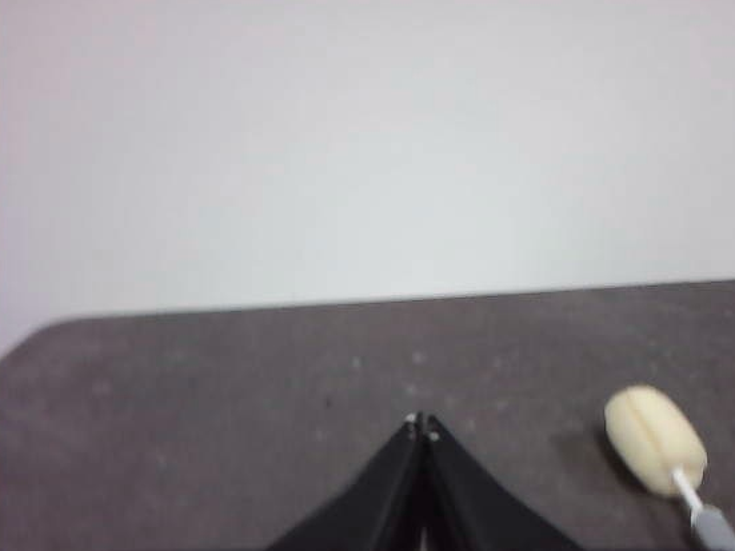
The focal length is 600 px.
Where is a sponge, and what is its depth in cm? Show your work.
Position in the image: (650, 432)
Opposite edges: (624, 461), (686, 420)
Apparent span = √((686 - 624)² + (461 - 420)²) = 74 px
Physical span ≈ 5.1 cm
Distance = focal length · physical span / apparent span = 600 · 5.1 / 74 = 41.4 cm
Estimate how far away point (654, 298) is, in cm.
78.5
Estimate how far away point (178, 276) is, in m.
0.734
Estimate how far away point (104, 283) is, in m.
0.725
